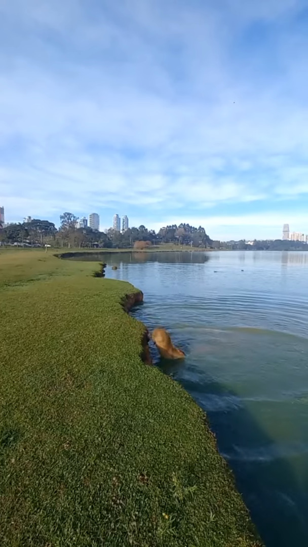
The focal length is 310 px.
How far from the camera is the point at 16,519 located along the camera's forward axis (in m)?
2.91

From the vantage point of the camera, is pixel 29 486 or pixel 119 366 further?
pixel 119 366

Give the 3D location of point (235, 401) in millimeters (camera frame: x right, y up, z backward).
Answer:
(1784, -2818, -6895)

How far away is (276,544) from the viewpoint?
3621 mm

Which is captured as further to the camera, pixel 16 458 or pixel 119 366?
pixel 119 366

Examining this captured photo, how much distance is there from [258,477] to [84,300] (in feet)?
33.2

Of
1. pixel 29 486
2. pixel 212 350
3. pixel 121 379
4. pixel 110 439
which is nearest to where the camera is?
pixel 29 486

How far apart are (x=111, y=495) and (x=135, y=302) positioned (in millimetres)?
14235

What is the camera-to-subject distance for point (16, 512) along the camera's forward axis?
2.97m

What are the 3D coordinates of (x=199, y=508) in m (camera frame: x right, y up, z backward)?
(0.46, -2.36, -3.16)

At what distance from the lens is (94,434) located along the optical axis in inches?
167

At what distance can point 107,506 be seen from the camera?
3135 mm

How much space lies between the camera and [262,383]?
25.6 feet

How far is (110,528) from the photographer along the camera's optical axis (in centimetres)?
293

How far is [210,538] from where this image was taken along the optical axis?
286 centimetres

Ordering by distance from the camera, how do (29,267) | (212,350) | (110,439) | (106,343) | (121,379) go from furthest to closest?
1. (29,267)
2. (212,350)
3. (106,343)
4. (121,379)
5. (110,439)

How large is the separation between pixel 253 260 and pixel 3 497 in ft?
258

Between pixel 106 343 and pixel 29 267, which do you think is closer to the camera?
pixel 106 343

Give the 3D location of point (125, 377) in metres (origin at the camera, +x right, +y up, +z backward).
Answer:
(-0.55, -2.02, -6.12)

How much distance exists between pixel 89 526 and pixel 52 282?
55.3 feet

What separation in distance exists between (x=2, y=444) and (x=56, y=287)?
13300 mm

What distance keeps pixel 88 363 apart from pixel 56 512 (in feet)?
11.8

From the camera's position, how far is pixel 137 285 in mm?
25922
